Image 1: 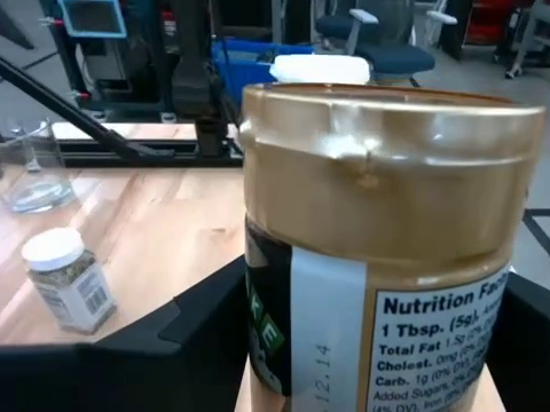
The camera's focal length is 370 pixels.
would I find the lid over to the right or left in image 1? Left
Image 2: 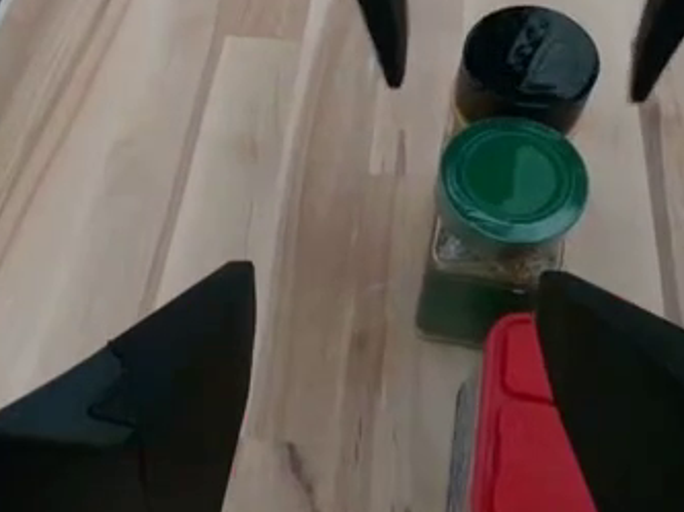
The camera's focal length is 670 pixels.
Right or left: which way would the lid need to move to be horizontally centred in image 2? Left
